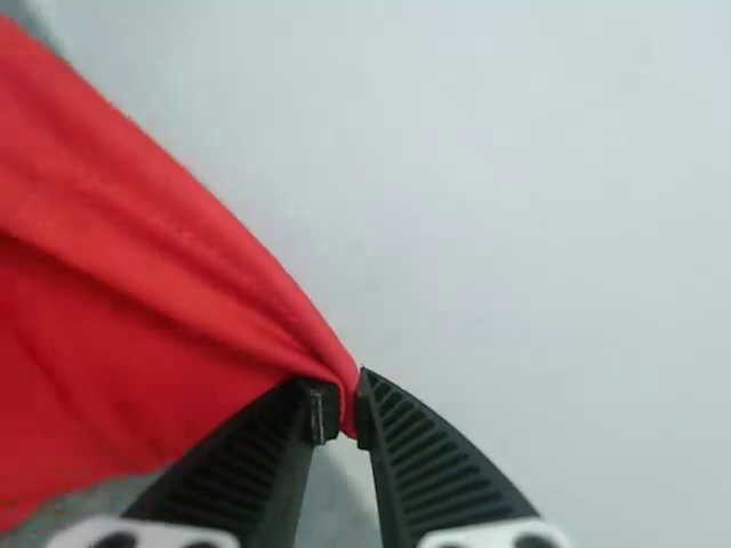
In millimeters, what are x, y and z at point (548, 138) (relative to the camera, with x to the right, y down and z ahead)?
(78, -61, 233)

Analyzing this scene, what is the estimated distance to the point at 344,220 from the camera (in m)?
0.221

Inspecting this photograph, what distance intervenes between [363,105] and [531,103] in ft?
0.249

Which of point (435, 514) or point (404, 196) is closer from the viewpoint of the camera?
point (435, 514)

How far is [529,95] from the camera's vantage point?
23.2cm

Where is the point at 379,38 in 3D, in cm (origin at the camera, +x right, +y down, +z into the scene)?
(0.1, -10.2, 22.3)

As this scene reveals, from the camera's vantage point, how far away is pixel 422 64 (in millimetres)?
225

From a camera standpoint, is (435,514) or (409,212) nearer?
(435,514)

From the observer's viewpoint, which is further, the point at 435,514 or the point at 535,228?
the point at 535,228

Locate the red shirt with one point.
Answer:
[126, 331]

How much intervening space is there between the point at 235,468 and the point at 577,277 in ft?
0.624

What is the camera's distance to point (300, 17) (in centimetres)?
21.8

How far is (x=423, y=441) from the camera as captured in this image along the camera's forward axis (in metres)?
0.097

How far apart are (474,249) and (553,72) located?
88 millimetres

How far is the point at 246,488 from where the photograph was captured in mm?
86

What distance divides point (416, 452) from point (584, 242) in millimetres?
174

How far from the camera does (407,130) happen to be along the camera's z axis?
0.735 ft

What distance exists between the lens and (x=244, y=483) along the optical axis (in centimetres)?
8.7
